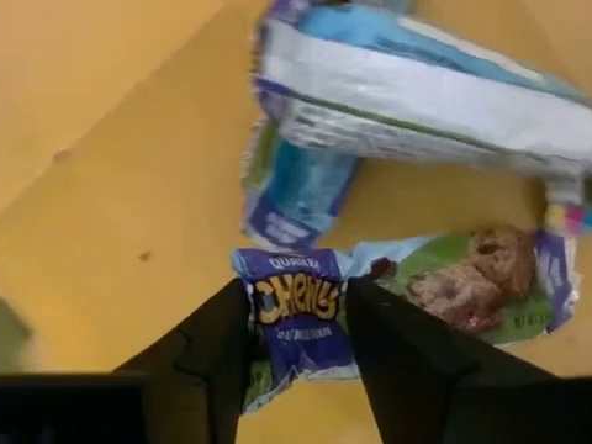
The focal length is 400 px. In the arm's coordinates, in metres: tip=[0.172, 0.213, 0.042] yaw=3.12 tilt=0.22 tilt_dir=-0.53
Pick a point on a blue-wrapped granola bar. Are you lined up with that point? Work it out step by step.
Blue-wrapped granola bar: pixel (299, 313)
Going straight down, the gripper lands at: (300, 292)
Offset right in the picture ≈ 0.001 m
Offset up in the picture ≈ 0.000 m
Picture right, in the arm's axes = (cos(yaw), sin(yaw)) = (cos(3.12), sin(3.12)) = (-1.000, 0.022)
Picture up, in the arm's axes = (-sin(yaw), cos(yaw)) = (-0.022, -1.000)
Move = offset right · picture right + offset up · picture up = 0.001 · (-1.000, 0.022) + 0.000 · (-0.022, -1.000) = (-0.001, 0.000) m
Target = tip + move = (0.172, 0.213) + (-0.001, 0.000) = (0.171, 0.213) m
Distance to move = √((-0.001)² + 0.000²) = 0.001 m
Lined up (within 0.02 m)? 0.001 < 0.02, so yes
